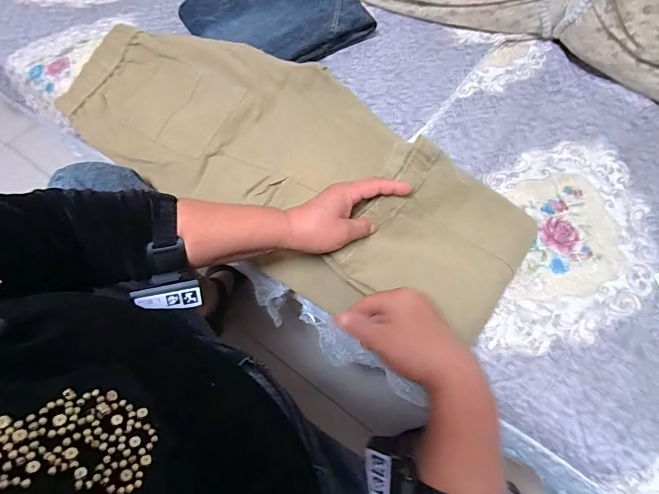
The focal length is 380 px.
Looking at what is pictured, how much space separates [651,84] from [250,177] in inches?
24.61

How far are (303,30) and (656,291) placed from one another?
647 millimetres

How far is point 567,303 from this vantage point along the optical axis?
46.3cm

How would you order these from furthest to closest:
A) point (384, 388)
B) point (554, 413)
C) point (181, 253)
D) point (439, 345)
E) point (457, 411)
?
point (384, 388) → point (554, 413) → point (181, 253) → point (439, 345) → point (457, 411)

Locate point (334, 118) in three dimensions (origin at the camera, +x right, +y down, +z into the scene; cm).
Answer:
(0.8, -20.2, 60.6)

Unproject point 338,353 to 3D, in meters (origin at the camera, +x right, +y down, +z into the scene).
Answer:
(0.013, 0.154, 0.556)

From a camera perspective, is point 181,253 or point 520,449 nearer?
point 181,253

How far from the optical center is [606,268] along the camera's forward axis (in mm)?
483

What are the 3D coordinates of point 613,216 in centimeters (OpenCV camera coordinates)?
(38.5, -4.1, 52.1)

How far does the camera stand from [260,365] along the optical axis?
438 millimetres

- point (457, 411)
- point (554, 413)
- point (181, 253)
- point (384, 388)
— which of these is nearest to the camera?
point (457, 411)

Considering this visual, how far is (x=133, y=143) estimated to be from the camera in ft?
2.005

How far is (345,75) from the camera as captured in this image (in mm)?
674

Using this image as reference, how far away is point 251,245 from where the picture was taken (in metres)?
0.401

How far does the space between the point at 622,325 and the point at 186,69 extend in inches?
28.48

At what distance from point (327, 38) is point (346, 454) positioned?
0.642m

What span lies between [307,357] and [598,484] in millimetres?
558

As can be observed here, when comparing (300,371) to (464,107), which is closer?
(464,107)

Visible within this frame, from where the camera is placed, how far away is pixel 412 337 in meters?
0.317

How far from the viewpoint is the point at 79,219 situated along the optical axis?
1.076 feet

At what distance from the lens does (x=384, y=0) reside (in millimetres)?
753

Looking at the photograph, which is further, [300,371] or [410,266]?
[300,371]

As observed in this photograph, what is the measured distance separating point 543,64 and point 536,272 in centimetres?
41.0
